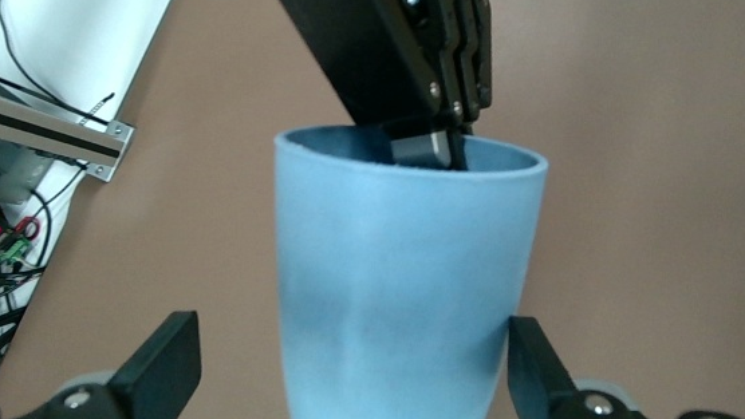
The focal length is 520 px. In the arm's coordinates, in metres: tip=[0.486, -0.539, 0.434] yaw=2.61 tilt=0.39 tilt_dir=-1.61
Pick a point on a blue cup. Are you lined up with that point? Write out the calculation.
Blue cup: at (402, 304)
Spot straight below the gripper: (352, 345)
Offset right in the picture ~ 0.021 m
Offset up in the picture ~ 0.012 m
Picture right, in the arm's axes = (cos(yaw), sin(yaw)) = (cos(2.61), sin(2.61)) = (-0.862, 0.507)
Picture up, in the arm's axes = (-sin(yaw), cos(yaw)) = (-0.507, -0.862)
Move = offset right * picture right + offset up * picture up = 0.021 * (-0.862, 0.507) + 0.012 * (-0.507, -0.862) = (-0.024, 0.000) m
Target = tip + move = (0.486, -0.539) + (-0.024, 0.000) = (0.462, -0.539) m
Distance to move = sqrt((-0.024)**2 + 0.000**2) = 0.024 m
Lined up (within 0.02 m)? 0.024 >= 0.02, so no
